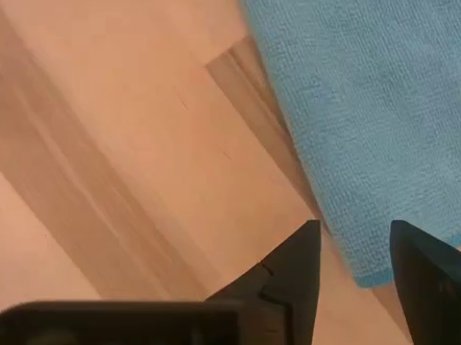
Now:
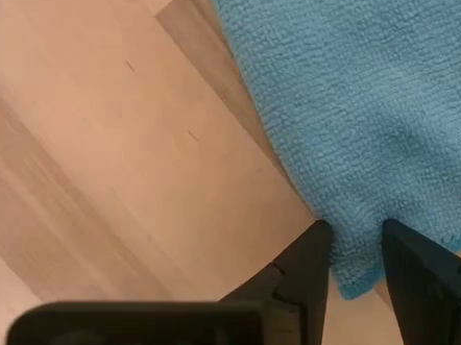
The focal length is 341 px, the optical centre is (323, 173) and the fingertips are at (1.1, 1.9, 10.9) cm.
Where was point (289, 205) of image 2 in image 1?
[298, 212]
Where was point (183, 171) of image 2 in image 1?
[218, 183]
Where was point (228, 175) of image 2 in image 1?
[253, 187]
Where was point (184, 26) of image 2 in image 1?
[227, 77]
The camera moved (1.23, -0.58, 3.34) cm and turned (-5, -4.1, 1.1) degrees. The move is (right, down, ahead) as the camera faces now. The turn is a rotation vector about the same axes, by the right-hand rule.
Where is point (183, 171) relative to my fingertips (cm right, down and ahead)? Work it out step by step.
In image 1: (218, 183)
Lens distortion: small
Without the rotation = (218, 183) rotated by (5, 4.1, -1.1) degrees = (244, 155)
Disparity in x = 244 − 183 = 61 px
Pixels from centre = 244 − 323 = -79 px
Depth = (focal length × move right − pixels from centre × move ahead) / disparity = (341 × 1.23 − (-79) × 3.34) / 61 = (419.43 − (-263.86)) / 61 = 683.29 / 61 = 11.2 cm
Right of the camera = (x − centre x) × depth / focal length = (183 − 323) × 11.2 / 341 = -4.6 cm
Down from the camera = (y − centre y) × depth / focal length = (171 − 173) × 11.2 / 341 = -0.1 cm
Offset = (right, down, depth) − fingertips = (-4.6, -0.1, 11.2) − (1.1, 1.9, 10.9) = (-5.7, -2.0, 0.3) cm
If I closed now, would that point be between the fingertips? no
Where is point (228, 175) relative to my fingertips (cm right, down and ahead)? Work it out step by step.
In image 1: (253, 187)
Lens distortion: small
Without the rotation = (253, 187) rotated by (5, 4.1, -1.1) degrees = (278, 158)
Disparity in x = 278 − 228 = 50 px
Pixels from centre = 278 − 323 = -45 px
Depth = (focal length × move right − pixels from centre × move ahead) / disparity = (341 × 1.23 − (-45) × 3.34) / 50 = (419.43 − (-150.3)) / 50 = 569.73 / 50 = 11.4 cm
Right of the camera = (x − centre x) × depth / focal length = (228 − 323) × 11.4 / 341 = -3.2 cm
Down from the camera = (y − centre y) × depth / focal length = (175 − 173) × 11.4 / 341 = 0.1 cm
Offset = (right, down, depth) − fingertips = (-3.2, 0.1, 11.4) − (1.1, 1.9, 10.9) = (-4.3, -1.8, 0.5) cm
If I closed now, would that point be between the fingertips? maybe
